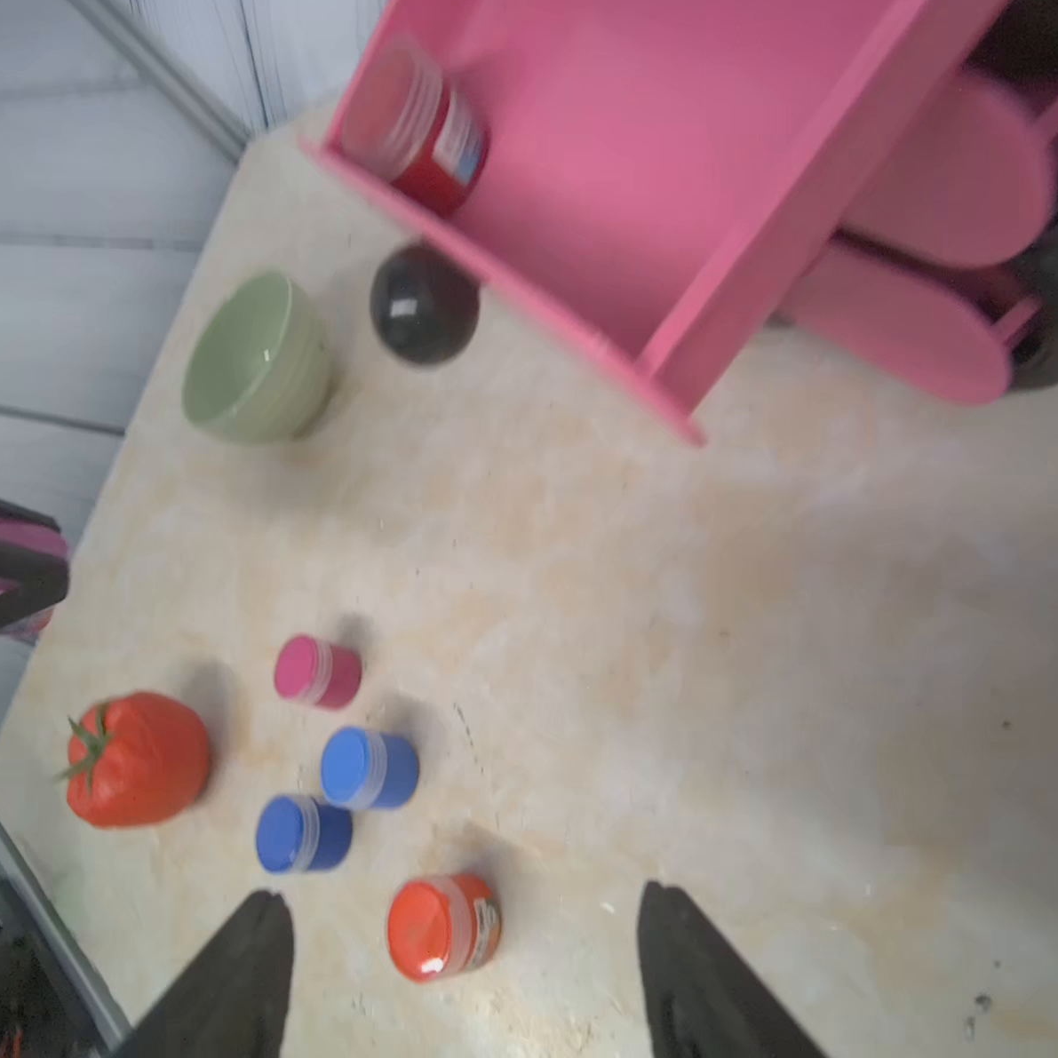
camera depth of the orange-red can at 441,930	211 mm
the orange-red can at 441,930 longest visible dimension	44 mm
